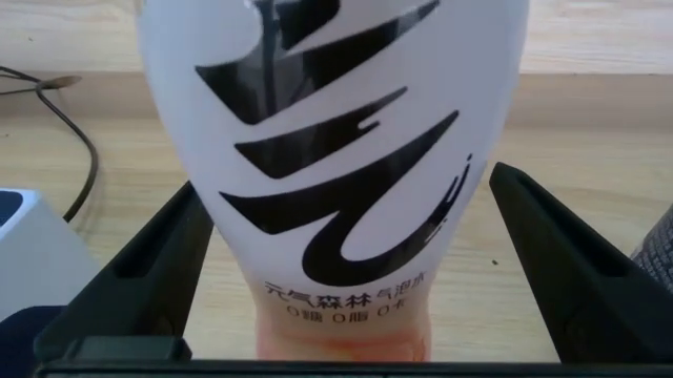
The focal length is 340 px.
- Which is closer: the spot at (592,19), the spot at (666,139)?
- The spot at (666,139).
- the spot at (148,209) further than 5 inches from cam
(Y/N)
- Y.
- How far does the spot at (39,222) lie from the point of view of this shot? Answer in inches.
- 6.1 inches.
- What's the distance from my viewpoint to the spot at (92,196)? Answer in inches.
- 10.3 inches.
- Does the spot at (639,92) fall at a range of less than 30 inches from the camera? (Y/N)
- Y.
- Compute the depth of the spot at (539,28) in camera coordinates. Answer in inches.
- 13.3 inches.
